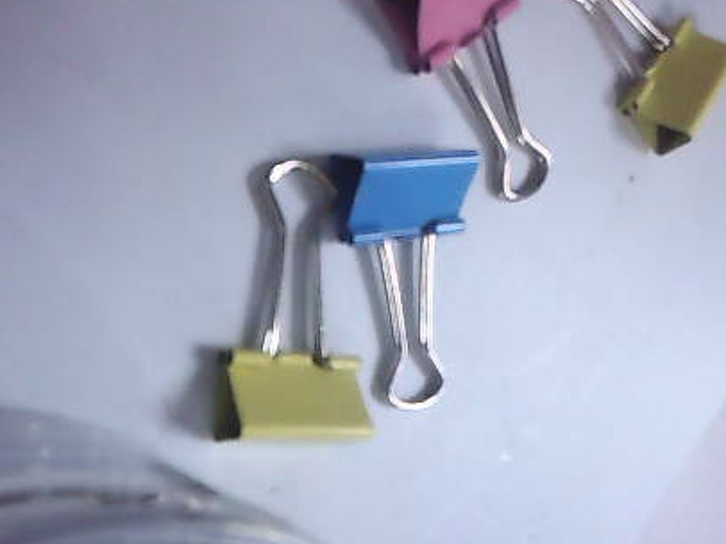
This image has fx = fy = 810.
[request] Printing this photo line by line beginning at the top, would the stray teal binder clip @ (396, 195) start printing earlier than the yellow clip @ (667, 102)?
[reply] no
[request] Sweeping the stray teal binder clip @ (396, 195) away from the yellow clip @ (667, 102) means moving it which way in the image, left or right?
[reply] left
